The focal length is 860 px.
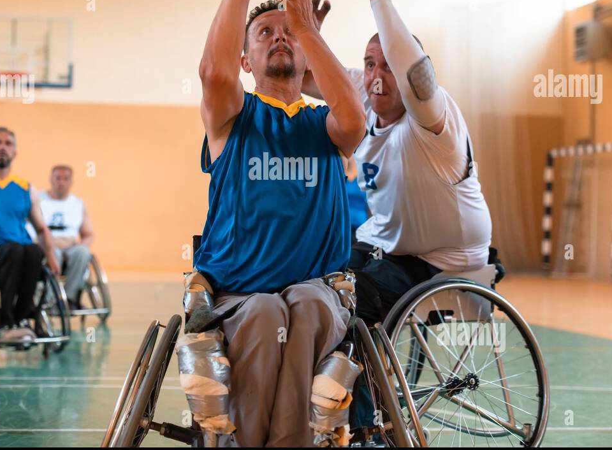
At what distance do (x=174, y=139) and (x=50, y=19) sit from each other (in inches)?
94.1

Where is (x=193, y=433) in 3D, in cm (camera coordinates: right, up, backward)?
(-23, -43, -178)

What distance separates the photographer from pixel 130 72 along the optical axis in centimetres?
1194

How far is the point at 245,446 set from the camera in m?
1.75

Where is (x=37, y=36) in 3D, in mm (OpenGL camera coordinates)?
(-3711, 2610, -11716)

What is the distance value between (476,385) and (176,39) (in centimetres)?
1016

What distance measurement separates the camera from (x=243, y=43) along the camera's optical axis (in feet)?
6.42

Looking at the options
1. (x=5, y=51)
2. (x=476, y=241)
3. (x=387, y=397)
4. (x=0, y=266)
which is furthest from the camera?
(x=5, y=51)

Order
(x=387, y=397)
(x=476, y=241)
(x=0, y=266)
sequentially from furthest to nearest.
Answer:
(x=0, y=266) → (x=476, y=241) → (x=387, y=397)

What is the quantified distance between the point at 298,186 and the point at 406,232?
78cm

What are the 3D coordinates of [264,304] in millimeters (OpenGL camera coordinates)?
(-84, -162, -1756)

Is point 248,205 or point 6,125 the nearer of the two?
point 248,205

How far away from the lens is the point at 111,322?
21.1 ft

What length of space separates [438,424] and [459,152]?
3.90ft

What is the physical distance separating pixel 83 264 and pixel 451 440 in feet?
12.5

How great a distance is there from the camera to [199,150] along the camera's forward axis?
12.7 meters

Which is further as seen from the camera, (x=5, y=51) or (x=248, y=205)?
(x=5, y=51)

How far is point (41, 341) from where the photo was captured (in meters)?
4.52

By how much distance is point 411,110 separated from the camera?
7.68 ft

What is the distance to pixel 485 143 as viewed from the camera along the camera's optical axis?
1189cm

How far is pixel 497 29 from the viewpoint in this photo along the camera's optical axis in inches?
465

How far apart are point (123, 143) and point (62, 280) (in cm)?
656
